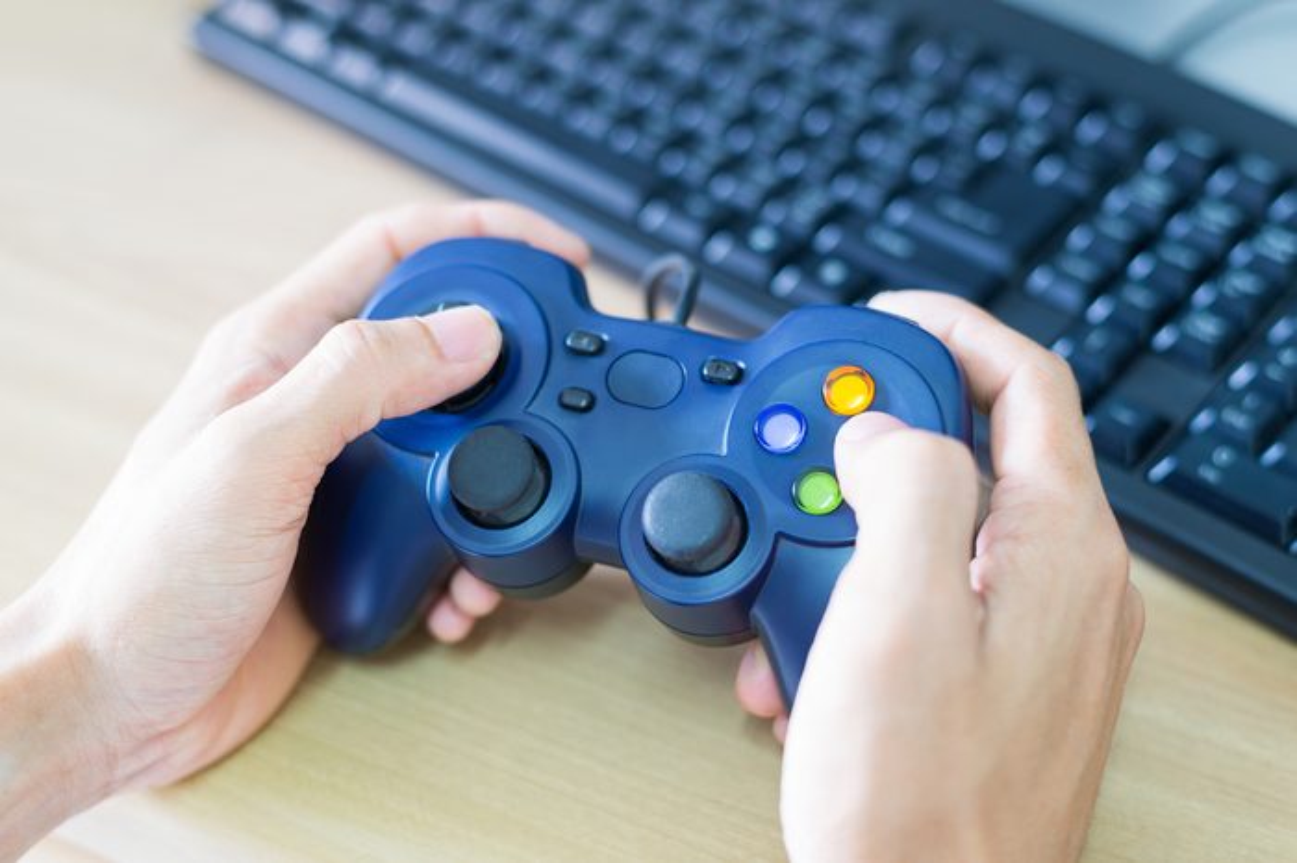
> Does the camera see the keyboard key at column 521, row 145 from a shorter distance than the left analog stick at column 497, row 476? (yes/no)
No.
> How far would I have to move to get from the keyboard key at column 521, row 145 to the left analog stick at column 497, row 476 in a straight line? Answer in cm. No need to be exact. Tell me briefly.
About 14cm.
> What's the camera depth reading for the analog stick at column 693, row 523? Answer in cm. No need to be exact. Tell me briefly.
47cm.
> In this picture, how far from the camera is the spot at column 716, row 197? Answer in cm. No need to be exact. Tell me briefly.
Its depth is about 58cm.
